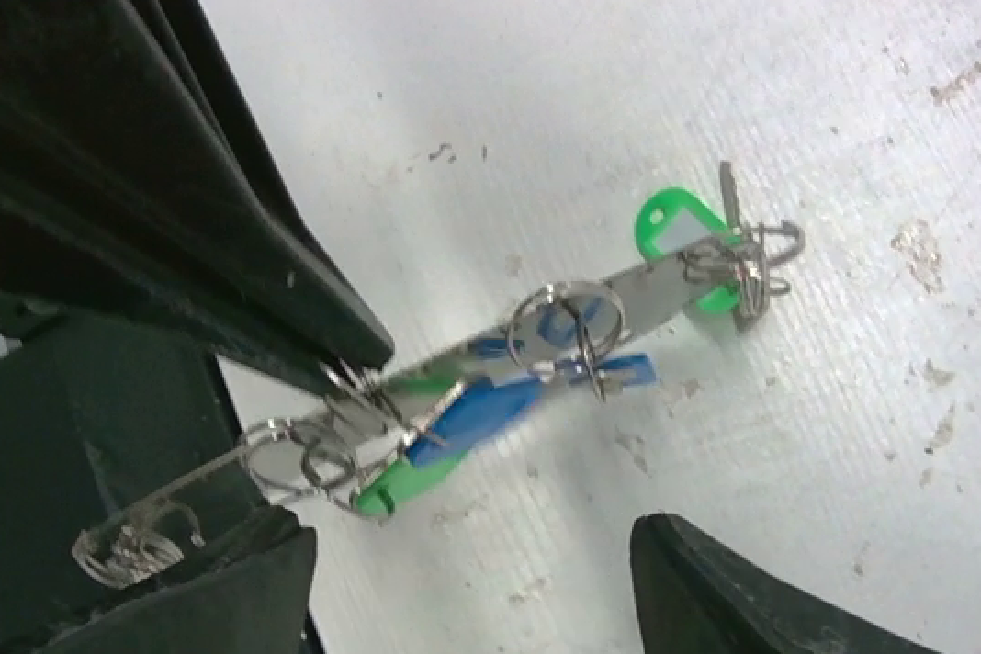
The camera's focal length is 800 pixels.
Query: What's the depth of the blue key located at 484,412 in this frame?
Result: 16.1 centimetres.
